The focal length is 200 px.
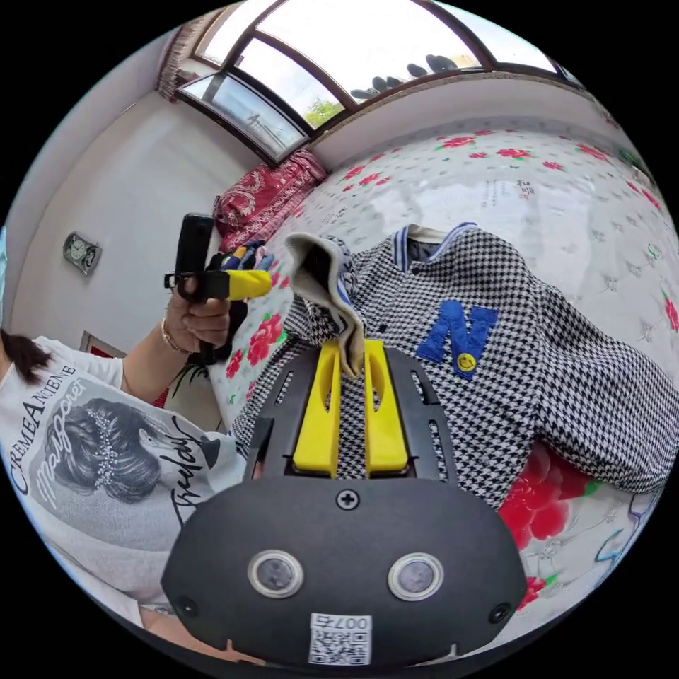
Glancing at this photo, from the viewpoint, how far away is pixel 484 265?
23.9 cm

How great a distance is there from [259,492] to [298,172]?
1.931 meters

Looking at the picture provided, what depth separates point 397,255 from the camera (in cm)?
38.3

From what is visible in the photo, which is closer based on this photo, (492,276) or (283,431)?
(283,431)

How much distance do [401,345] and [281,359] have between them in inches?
10.92

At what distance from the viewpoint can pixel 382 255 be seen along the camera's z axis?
1.326 feet

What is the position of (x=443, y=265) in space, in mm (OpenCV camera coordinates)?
(170, -138, 296)

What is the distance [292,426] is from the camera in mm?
72

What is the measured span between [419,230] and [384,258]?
0.104 m

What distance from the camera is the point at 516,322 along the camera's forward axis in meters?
0.195

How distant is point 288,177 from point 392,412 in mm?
1875

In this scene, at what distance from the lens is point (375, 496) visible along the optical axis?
4.5 centimetres

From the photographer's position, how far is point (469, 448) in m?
0.176

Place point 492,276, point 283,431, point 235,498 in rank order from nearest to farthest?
1. point 235,498
2. point 283,431
3. point 492,276

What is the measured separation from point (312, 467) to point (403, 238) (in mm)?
437

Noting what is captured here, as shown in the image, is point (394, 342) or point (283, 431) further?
point (394, 342)

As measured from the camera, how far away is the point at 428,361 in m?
0.251

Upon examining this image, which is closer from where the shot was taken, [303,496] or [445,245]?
[303,496]

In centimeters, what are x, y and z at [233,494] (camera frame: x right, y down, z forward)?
(-3.2, 4.3, 4.4)

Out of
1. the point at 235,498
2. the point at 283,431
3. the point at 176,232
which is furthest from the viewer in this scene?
the point at 176,232

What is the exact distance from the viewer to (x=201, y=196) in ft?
4.170

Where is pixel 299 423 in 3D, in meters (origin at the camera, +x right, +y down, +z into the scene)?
(-0.016, 0.029, 0.073)

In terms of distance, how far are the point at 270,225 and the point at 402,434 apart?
5.593 ft
